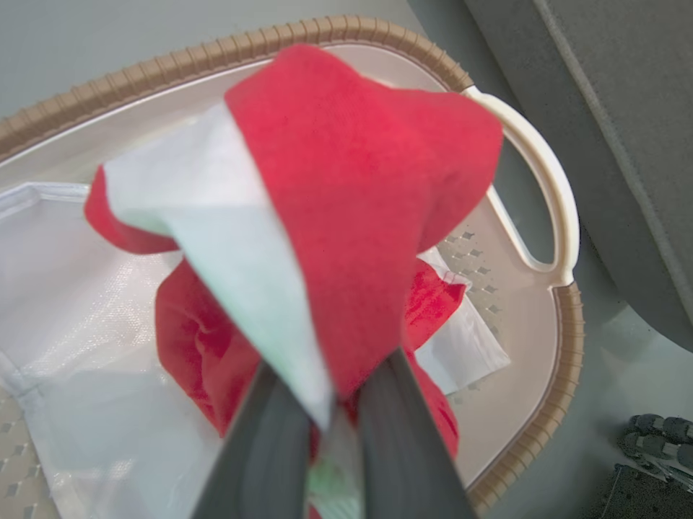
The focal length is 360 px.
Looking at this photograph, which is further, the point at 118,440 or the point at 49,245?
the point at 118,440

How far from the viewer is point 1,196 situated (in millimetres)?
127

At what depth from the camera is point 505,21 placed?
0.289 m

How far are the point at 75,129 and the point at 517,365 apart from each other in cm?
25.0

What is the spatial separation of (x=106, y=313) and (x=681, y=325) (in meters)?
0.437

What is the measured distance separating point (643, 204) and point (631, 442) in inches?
10.35

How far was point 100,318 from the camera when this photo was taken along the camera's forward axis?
0.624 feet

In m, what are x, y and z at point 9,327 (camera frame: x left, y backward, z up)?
(0.162, -0.155, -0.033)

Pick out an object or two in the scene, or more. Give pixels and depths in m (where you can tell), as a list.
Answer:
- clothing (351,202)
- white liner (5,287): 0.145 m

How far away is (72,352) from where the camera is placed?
0.183 metres

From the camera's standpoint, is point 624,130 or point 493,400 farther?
point 624,130

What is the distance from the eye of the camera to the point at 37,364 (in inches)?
6.77

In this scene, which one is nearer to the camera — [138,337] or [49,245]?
[49,245]

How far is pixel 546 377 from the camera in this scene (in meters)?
0.195

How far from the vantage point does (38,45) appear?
23.9cm

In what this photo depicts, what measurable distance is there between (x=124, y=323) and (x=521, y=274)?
23.2 centimetres

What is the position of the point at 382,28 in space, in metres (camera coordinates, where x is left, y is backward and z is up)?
(-0.018, -0.167, 0.112)

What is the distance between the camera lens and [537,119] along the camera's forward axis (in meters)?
0.321
